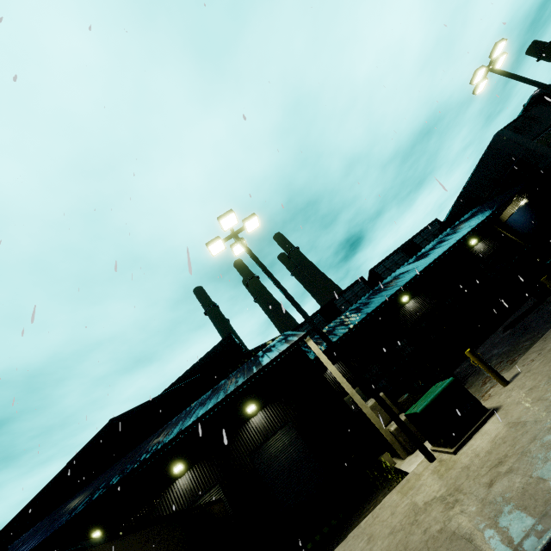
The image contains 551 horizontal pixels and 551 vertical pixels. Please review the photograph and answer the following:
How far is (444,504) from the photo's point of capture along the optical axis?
4977mm

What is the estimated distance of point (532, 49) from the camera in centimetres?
5453

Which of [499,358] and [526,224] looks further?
[526,224]

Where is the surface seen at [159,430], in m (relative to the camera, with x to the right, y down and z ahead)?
(-6.76, 9.08, 16.09)

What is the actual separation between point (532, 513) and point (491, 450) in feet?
7.35

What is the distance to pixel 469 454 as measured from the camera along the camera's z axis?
19.2 feet

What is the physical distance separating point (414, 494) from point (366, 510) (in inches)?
221

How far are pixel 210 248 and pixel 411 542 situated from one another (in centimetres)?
986

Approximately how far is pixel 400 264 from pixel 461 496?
28.0 metres

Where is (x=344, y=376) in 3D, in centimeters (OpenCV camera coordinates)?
(564, 824, 2244)

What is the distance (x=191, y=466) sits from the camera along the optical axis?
15594 mm

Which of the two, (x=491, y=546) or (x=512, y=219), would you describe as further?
(x=512, y=219)

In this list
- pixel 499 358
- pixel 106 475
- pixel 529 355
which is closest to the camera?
pixel 529 355

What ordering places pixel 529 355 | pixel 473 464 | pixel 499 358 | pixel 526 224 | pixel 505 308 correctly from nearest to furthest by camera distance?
1. pixel 473 464
2. pixel 529 355
3. pixel 499 358
4. pixel 505 308
5. pixel 526 224

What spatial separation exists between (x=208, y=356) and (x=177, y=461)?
6096 millimetres

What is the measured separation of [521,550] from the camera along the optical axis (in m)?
3.03

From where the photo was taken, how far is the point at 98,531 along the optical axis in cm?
1453

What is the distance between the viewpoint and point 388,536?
5.49 metres

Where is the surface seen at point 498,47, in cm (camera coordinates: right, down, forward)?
(1137, -1159, 1402)

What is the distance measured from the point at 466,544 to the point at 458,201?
33.6m

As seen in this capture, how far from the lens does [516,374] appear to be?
763cm

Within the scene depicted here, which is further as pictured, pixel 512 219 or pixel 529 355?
pixel 512 219

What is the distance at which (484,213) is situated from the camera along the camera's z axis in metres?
23.0
